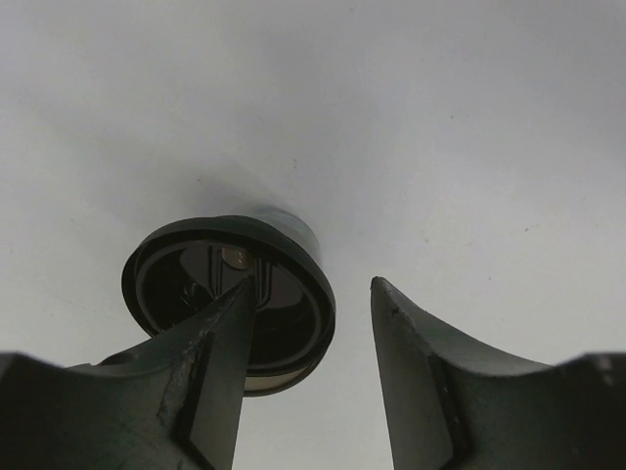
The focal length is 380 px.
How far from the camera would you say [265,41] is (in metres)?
0.23

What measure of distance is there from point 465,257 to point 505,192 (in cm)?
4.8

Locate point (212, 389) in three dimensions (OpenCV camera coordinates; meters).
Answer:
(-0.024, 0.034, 0.087)

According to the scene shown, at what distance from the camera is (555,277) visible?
253 mm

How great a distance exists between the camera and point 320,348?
0.562 ft

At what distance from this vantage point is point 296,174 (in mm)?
248

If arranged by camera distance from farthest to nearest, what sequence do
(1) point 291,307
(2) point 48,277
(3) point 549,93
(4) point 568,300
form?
(2) point 48,277, (4) point 568,300, (3) point 549,93, (1) point 291,307

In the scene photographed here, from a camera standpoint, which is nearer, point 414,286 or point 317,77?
point 317,77

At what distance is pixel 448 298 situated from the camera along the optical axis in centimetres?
26.3

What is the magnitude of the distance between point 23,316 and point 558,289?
1.296 ft

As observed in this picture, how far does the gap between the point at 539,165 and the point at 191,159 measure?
0.725 feet

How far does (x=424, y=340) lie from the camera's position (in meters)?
0.08

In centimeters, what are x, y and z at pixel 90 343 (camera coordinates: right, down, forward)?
(-17.8, 8.3, 29.8)

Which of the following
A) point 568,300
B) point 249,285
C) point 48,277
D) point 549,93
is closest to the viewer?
point 249,285

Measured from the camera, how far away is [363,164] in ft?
0.80

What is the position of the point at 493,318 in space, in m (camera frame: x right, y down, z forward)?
(0.123, 0.056, 0.264)

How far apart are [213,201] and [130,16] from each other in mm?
121

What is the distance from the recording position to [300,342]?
17.2 cm

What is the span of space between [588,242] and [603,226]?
0.01m

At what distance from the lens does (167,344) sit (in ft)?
0.27

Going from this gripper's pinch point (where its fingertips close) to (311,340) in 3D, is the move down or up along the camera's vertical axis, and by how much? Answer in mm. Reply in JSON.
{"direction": "down", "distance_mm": 27}

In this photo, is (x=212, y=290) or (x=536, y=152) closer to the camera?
(x=212, y=290)

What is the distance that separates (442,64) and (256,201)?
0.464ft

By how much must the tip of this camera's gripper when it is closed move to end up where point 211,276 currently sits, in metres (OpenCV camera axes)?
(-0.044, -0.001, 0.018)

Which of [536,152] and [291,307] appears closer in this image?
[291,307]

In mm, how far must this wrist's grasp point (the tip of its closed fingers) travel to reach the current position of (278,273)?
17

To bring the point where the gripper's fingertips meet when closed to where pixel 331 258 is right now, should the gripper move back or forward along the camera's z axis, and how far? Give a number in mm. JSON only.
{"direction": "forward", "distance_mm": 112}
